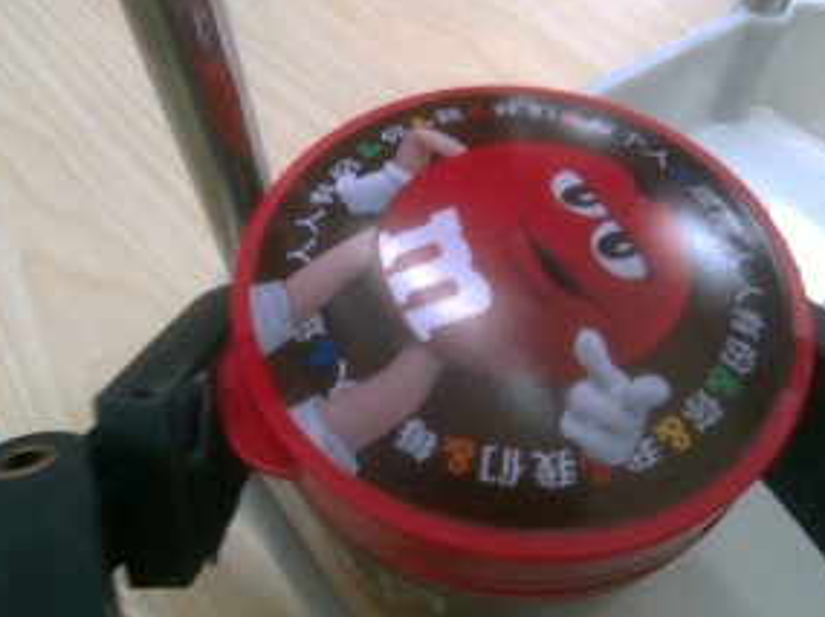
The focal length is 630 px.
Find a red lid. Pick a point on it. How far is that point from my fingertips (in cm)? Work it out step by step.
Where the fingertips would meet: at (485, 309), depth: about 11.2 cm
Red lid: at (516, 366), depth: about 6.8 cm
Forward = object depth - fingertip depth = 6.8 - 11.2 = -4.4 cm
Right of the fingertips: about 0.0 cm
Down from the fingertips: about 0.4 cm
Distance = sqrt(forward^2 + right^2 + down^2) = sqrt((-4.4)^2 + 0.0^2 + 0.4^2) = 4.4 cm
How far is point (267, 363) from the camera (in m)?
0.069
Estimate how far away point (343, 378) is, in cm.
6.8
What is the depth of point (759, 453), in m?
0.063
